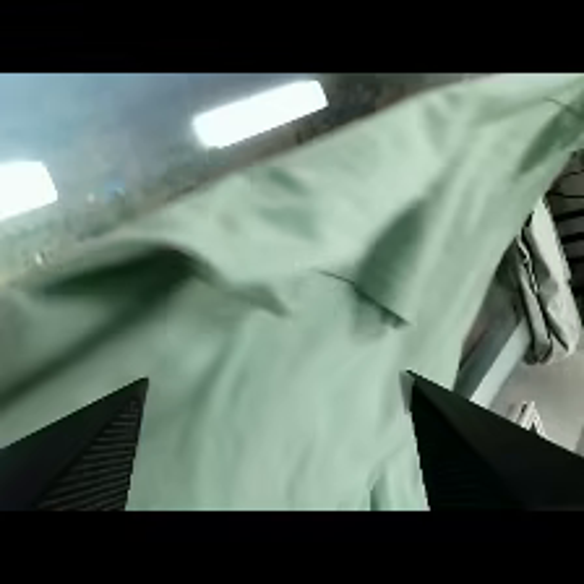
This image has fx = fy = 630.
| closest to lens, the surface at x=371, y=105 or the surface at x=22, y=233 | the surface at x=22, y=233 |
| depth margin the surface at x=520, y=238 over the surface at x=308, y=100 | 31.7 cm |
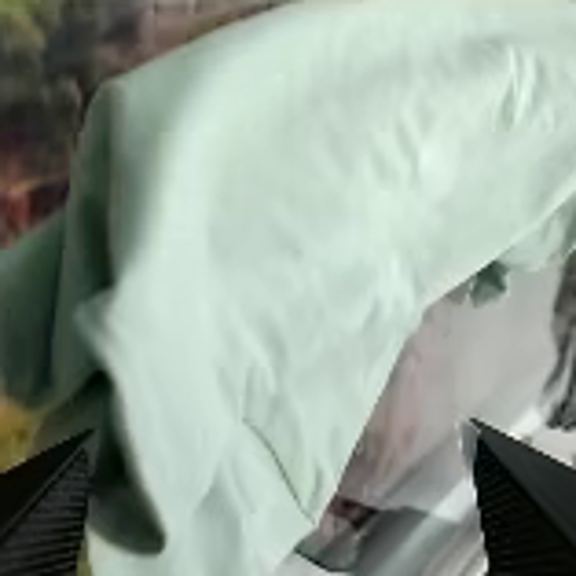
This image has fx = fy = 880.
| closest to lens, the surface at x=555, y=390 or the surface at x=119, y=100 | the surface at x=119, y=100 |
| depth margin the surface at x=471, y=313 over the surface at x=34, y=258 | 41.8 cm |
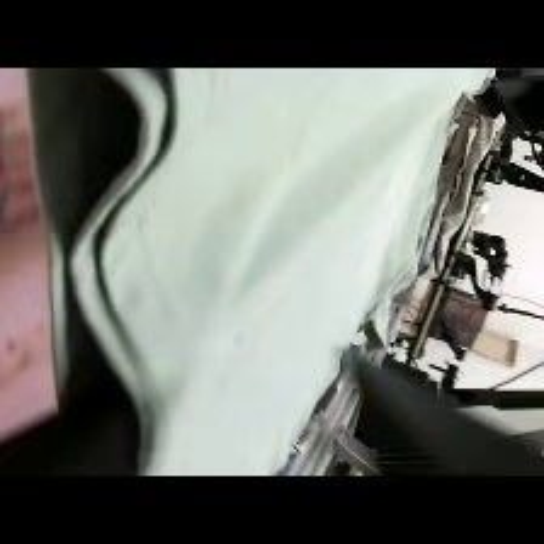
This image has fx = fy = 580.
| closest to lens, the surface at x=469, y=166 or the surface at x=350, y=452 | the surface at x=350, y=452 |
